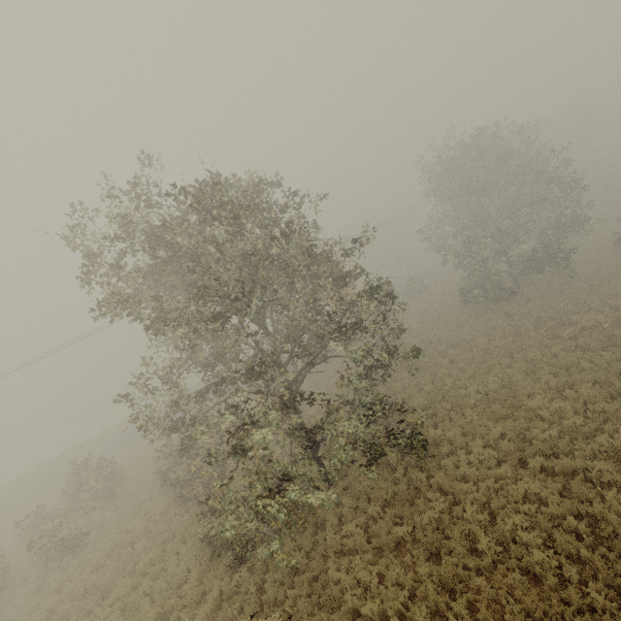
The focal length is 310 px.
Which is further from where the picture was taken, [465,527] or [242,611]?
[242,611]

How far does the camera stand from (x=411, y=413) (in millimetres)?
10609

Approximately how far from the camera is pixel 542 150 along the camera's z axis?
2556 centimetres

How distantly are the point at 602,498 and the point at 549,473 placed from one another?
2.18 meters

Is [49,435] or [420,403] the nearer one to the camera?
[420,403]

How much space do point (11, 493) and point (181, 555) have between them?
99.8ft

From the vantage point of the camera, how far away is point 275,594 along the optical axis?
33.9 ft

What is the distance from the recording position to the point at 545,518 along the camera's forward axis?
8.92m

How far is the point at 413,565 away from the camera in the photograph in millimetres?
9562

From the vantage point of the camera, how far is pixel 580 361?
50.3ft

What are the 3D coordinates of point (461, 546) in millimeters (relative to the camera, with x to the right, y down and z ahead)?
(4559, 7140, 9383)

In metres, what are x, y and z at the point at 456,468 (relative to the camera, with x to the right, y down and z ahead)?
(5.80, 6.26, 12.34)

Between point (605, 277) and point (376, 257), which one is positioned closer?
point (605, 277)

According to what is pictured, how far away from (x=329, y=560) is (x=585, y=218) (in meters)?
28.0

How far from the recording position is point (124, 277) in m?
10.6

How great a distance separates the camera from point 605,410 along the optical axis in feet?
39.3

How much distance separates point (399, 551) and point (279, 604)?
4203 mm

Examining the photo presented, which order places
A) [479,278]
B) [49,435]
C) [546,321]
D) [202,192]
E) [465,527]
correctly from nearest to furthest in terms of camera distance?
1. [202,192]
2. [465,527]
3. [546,321]
4. [479,278]
5. [49,435]

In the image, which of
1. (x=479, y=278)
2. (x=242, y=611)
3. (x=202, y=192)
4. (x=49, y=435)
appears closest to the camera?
(x=202, y=192)

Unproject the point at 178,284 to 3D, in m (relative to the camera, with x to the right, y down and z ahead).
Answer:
(-4.81, -0.93, 11.27)
